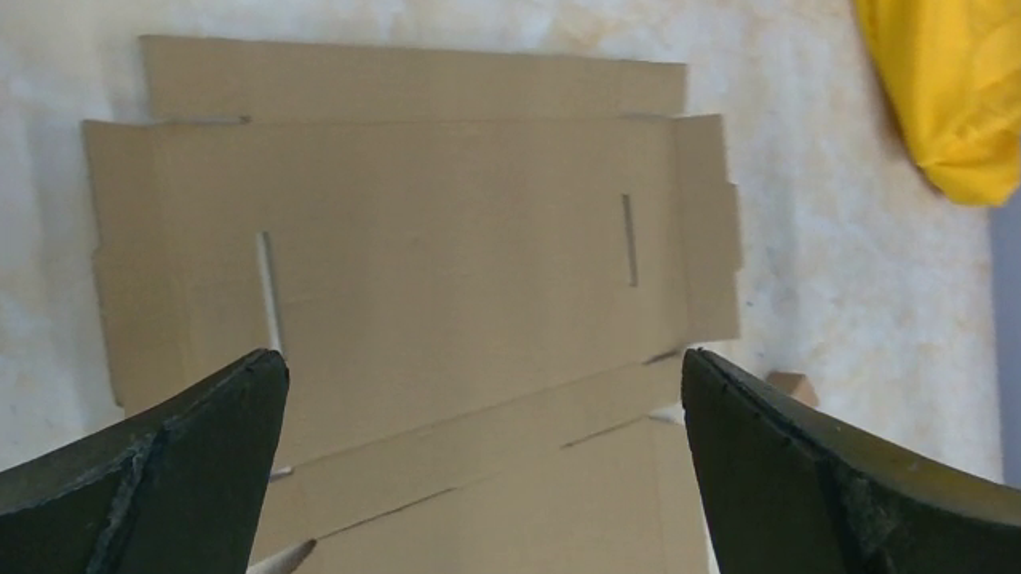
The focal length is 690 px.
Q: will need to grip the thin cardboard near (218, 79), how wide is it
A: 31 millimeters
